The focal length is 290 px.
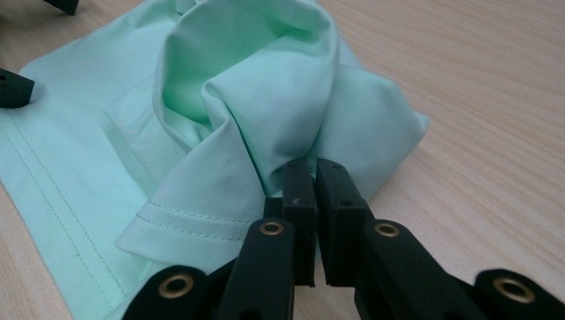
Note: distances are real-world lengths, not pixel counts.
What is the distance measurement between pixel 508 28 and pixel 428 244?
6.82 inches

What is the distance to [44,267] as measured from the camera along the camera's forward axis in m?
0.122

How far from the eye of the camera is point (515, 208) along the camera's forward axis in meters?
0.129

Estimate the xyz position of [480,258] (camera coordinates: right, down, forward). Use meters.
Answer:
(0.082, 0.040, 0.118)

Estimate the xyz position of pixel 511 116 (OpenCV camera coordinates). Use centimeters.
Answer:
(12.4, -2.3, 15.6)

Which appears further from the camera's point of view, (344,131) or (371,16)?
(371,16)

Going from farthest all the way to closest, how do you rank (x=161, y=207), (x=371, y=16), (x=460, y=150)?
1. (x=371, y=16)
2. (x=460, y=150)
3. (x=161, y=207)

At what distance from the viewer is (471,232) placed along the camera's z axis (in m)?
0.124

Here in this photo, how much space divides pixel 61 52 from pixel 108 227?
139 mm

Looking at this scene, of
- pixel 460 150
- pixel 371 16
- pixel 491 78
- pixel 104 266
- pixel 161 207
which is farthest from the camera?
pixel 371 16

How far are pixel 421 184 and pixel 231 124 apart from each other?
0.094 metres

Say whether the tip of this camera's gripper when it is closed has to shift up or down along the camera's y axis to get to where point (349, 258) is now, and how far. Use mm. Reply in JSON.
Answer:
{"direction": "down", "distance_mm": 18}

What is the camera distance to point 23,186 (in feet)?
0.461

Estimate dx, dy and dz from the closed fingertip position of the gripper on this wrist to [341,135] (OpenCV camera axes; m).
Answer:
(0.014, -0.016, 0.000)

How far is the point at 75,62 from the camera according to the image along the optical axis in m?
0.188

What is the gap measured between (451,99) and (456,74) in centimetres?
2.3

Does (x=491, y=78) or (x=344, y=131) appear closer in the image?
(x=344, y=131)

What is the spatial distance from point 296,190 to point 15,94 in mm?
172

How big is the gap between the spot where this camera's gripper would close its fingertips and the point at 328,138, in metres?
0.018

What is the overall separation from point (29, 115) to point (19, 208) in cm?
6.1

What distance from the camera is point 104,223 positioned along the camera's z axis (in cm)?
13.0

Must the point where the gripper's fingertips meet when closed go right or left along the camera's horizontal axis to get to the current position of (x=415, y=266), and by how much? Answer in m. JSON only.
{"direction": "right", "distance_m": 0.017}

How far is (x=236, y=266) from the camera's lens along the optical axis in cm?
5.7

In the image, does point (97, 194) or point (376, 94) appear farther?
point (97, 194)

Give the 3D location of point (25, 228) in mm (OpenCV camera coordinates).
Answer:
(-116, 31, 130)

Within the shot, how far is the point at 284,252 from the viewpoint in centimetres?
6.1

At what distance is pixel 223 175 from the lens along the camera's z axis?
96 millimetres
